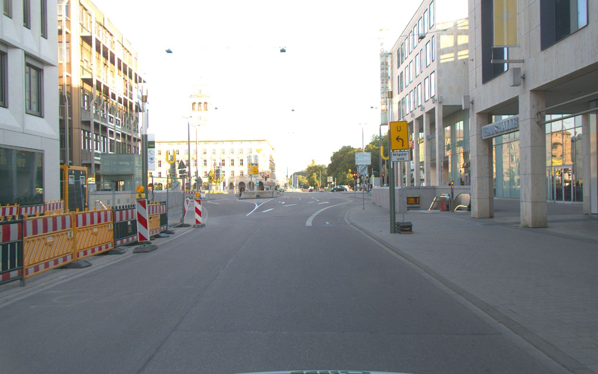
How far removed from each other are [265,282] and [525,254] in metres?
5.75

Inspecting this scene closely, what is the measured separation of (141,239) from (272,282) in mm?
6186

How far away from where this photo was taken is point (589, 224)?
52.1 ft

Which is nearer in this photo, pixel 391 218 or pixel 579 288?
pixel 579 288

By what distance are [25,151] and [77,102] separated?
33.1 meters

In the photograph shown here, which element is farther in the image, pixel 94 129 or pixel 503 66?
pixel 94 129

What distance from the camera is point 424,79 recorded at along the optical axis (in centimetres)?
5670

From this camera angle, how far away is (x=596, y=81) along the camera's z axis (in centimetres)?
1502

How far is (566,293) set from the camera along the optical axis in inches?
269

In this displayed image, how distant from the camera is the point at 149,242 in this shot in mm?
14421

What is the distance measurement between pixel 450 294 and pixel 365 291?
119cm

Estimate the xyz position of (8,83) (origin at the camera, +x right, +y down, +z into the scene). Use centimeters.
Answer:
(-1075, -349, 1827)

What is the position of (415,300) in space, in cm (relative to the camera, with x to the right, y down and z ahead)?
(150, 149, 677)

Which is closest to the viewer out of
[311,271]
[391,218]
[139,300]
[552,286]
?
[139,300]

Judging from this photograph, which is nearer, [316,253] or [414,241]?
[316,253]

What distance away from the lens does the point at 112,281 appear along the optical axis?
27.6ft

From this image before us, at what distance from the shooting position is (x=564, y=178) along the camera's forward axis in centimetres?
3315

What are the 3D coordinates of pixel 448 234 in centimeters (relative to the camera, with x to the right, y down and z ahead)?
(426, 143, 1486)

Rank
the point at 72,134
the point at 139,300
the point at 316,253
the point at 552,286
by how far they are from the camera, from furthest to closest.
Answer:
the point at 72,134 → the point at 316,253 → the point at 552,286 → the point at 139,300

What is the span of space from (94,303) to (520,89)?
49.6 feet

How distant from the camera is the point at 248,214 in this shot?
28621mm

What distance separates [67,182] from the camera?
25.8 m

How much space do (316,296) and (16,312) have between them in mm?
3883
